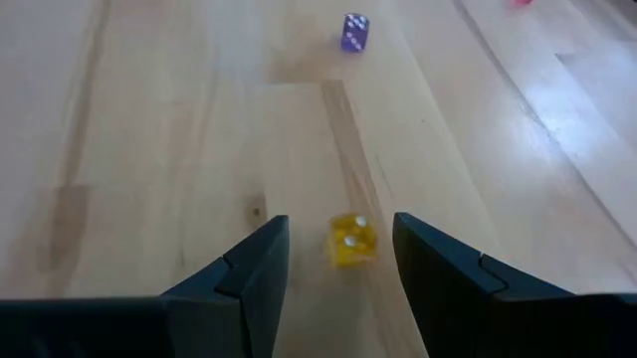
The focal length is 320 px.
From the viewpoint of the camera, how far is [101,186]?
0.123 m

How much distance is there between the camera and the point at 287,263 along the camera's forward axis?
98mm

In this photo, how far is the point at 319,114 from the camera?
0.496ft

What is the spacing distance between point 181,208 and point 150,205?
0.038 feet

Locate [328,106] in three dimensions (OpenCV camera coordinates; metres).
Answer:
(0.006, -0.033, 0.154)

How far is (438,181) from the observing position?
0.137 m

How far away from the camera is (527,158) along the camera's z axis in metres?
0.148

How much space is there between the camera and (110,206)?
119 mm

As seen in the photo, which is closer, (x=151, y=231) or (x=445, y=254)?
(x=445, y=254)

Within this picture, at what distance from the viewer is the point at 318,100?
0.156m

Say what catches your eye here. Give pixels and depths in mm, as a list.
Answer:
- yellow die (350,242): 113 mm
- purple die (355,31): 171 mm

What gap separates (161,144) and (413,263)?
0.109 metres

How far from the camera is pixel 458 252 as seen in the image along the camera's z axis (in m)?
0.075

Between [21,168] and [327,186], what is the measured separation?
119 mm

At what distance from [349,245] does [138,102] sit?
113 mm

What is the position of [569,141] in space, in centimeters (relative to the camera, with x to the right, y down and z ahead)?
(12.3, -1.7, 15.5)

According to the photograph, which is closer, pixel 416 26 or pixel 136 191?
pixel 136 191

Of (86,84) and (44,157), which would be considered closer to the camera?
(44,157)
